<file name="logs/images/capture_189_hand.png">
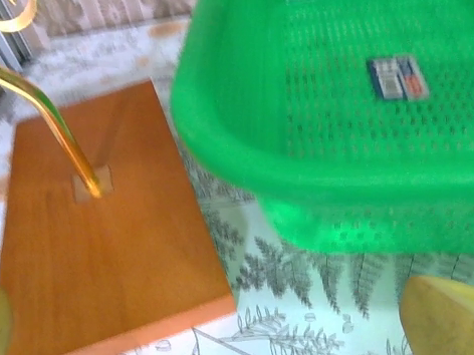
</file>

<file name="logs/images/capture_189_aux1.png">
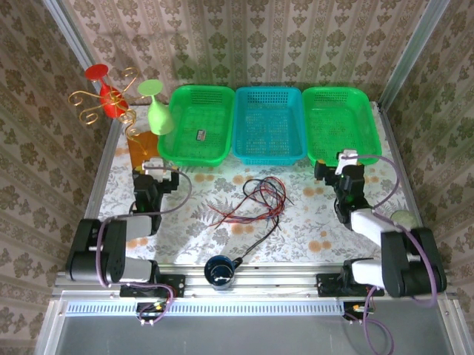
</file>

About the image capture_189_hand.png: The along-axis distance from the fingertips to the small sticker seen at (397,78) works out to 22 cm.
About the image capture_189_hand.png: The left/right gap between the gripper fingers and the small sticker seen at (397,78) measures 15 cm right.
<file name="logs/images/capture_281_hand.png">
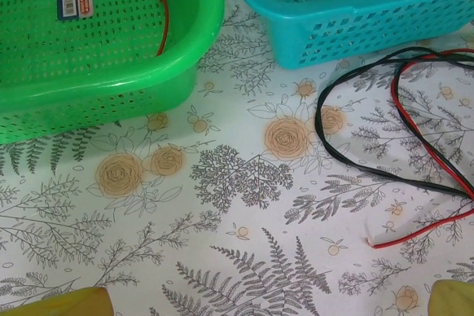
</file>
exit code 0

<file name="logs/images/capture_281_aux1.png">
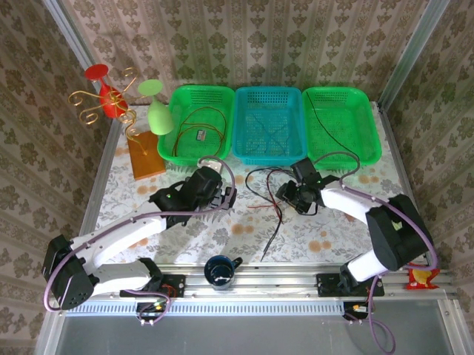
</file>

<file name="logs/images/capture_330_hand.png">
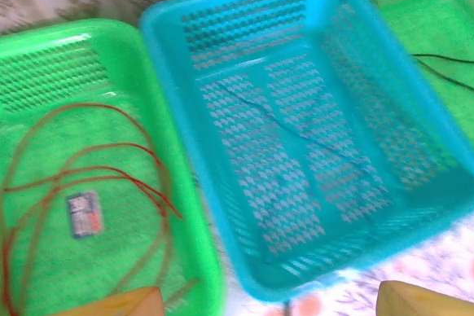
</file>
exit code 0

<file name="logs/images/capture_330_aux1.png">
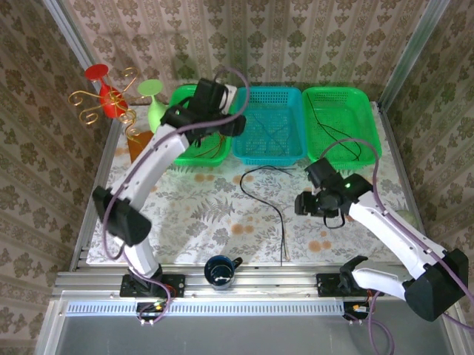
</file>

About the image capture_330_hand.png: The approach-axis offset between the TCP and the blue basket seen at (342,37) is 40 cm.
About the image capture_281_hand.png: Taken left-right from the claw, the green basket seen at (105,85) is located 10 cm left.
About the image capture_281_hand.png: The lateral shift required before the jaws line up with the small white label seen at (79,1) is 19 cm left.
